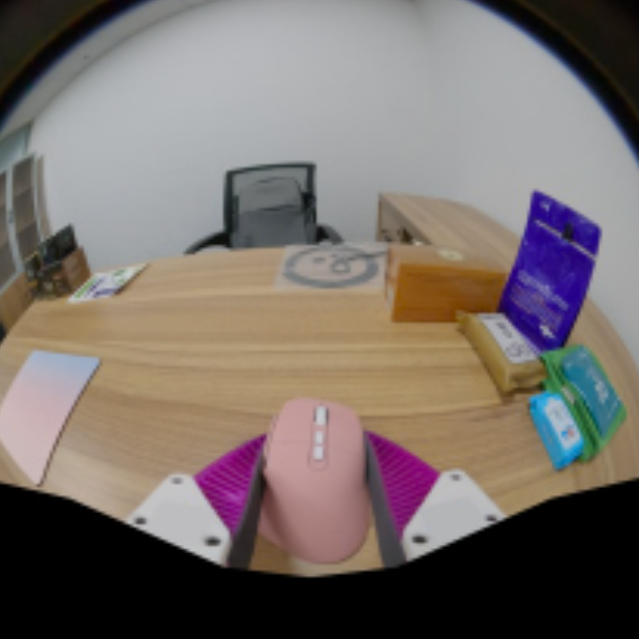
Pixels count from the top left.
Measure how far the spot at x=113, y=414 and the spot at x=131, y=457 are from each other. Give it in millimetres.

64 mm

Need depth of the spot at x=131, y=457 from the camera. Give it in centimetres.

16.7 cm

